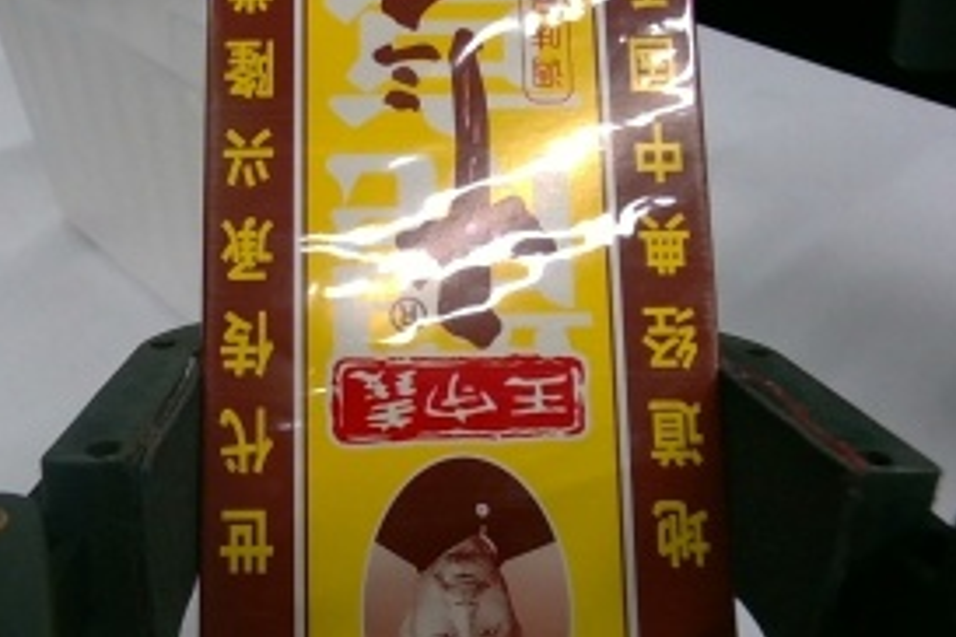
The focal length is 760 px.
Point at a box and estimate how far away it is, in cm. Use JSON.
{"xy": [463, 565], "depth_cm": 7.9}
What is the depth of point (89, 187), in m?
0.24
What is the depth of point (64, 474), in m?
0.06
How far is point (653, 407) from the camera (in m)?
0.08
